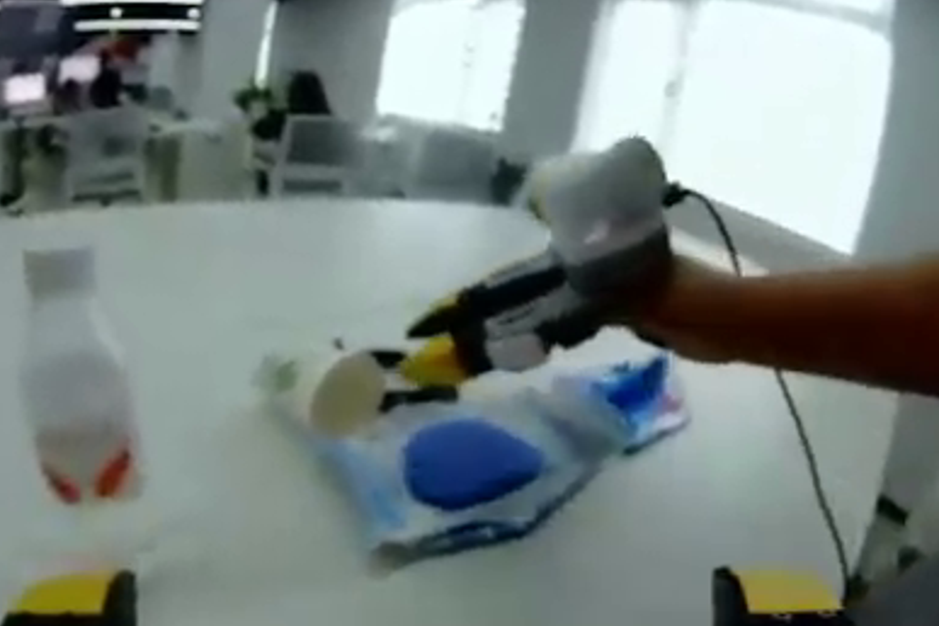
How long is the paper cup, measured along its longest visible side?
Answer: 0.086 m
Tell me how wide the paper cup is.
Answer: 0.058 m
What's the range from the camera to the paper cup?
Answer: 0.340 m
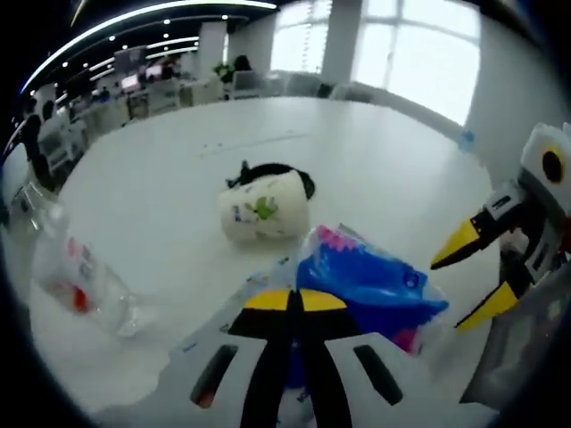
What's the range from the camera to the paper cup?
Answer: 0.171 m
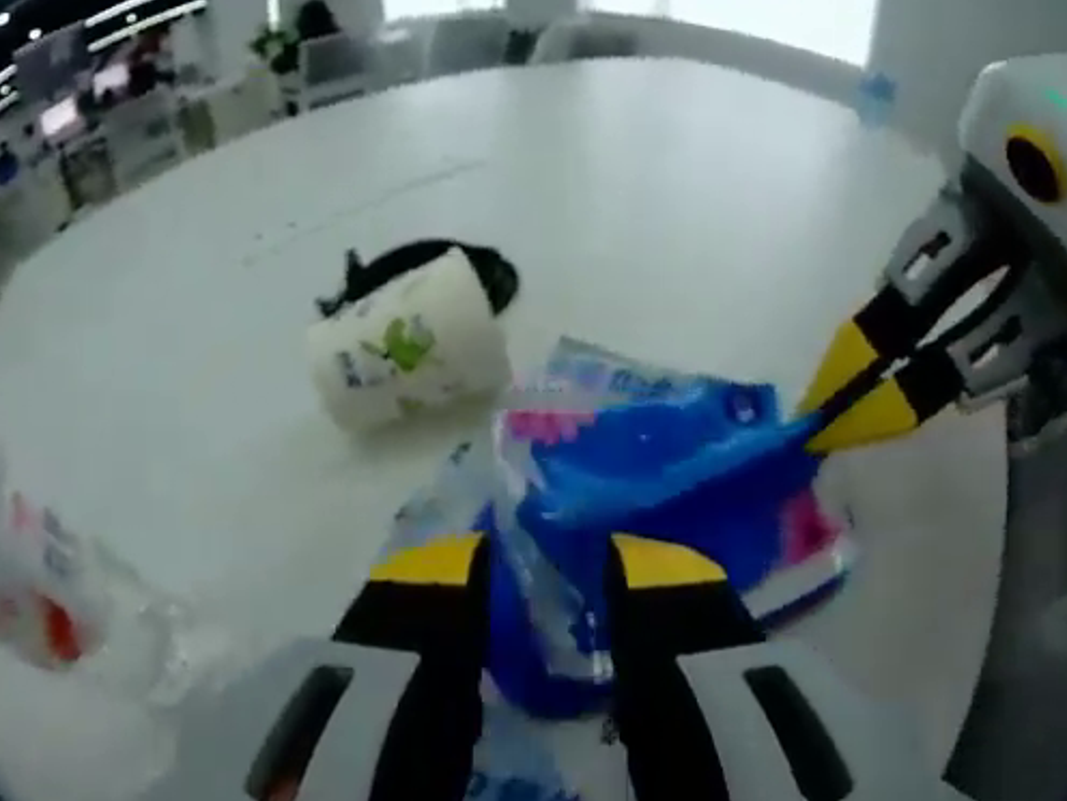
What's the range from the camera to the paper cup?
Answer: 0.183 m
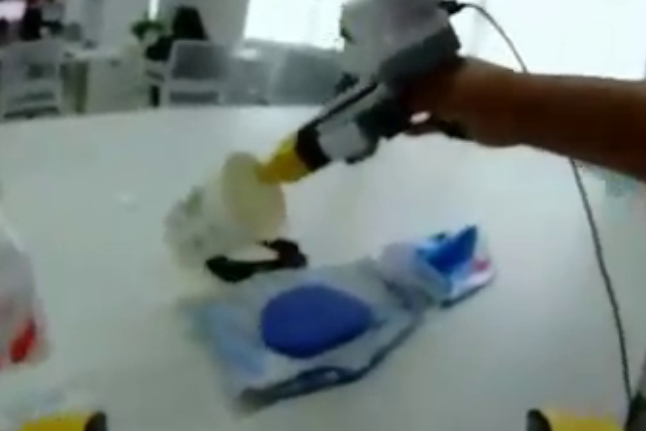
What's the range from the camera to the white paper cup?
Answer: 0.285 m
